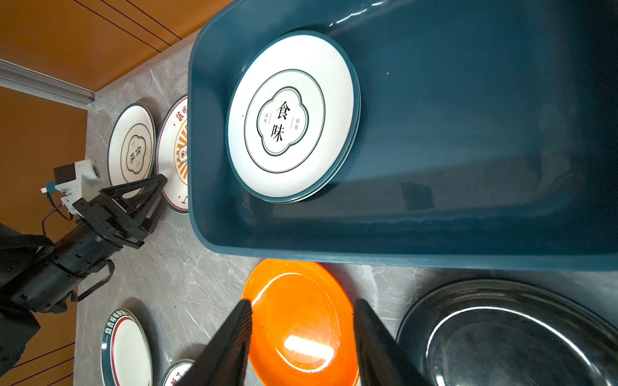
<question>Does dragging the black plate located at (483, 333) rightward take it away from the middle of the image?</question>
<answer>yes</answer>
<question>As a diptych made by cutting this image in two, which panel omits the part of the black plate located at (483, 333), right or left?</question>
<answer>left</answer>
